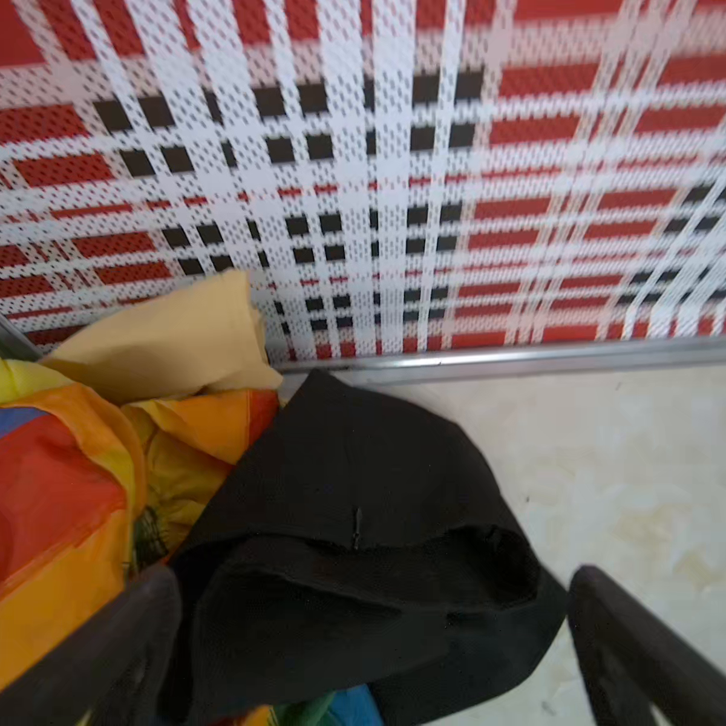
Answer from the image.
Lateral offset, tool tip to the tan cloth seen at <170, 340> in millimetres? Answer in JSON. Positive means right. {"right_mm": -144}
